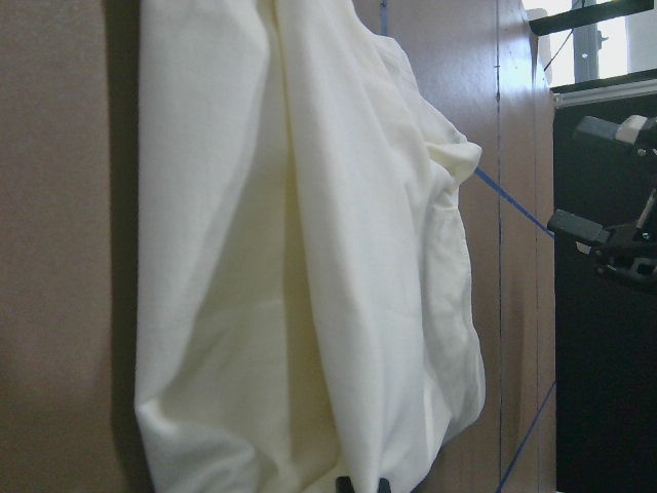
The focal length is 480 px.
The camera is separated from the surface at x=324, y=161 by 6.2 inches.
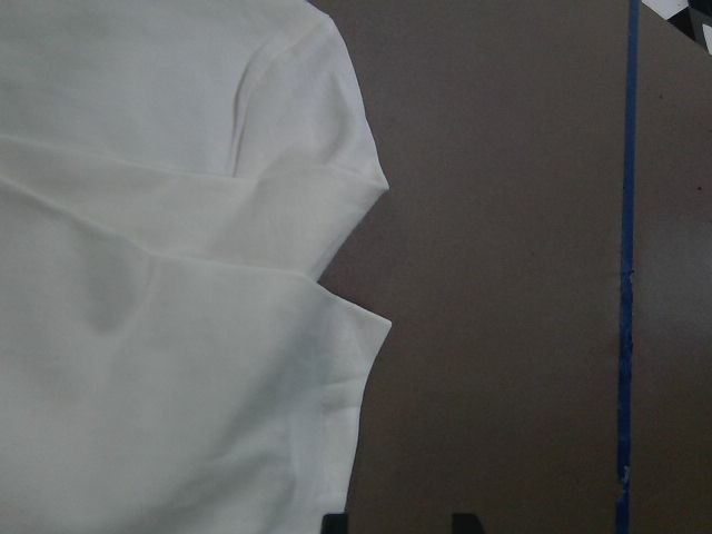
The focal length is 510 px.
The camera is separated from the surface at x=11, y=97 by 7.1 inches.
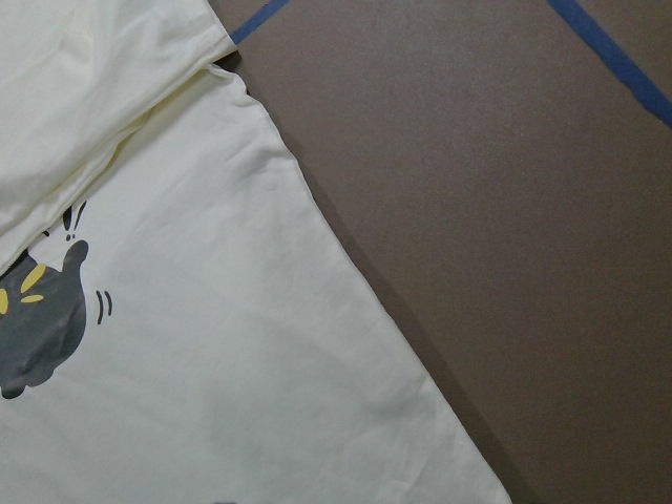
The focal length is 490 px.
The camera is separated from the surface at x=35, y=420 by 12.6 inches.
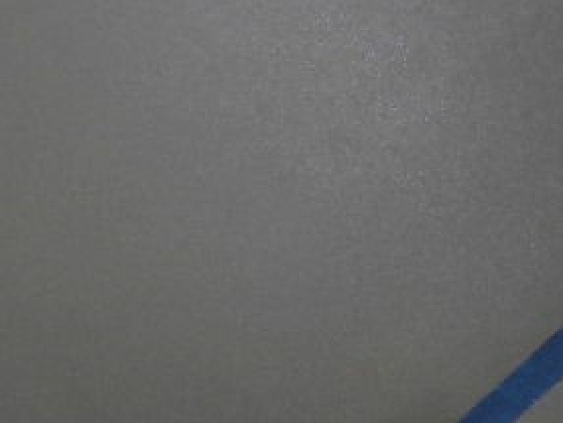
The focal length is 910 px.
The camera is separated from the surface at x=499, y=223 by 10.4 inches.
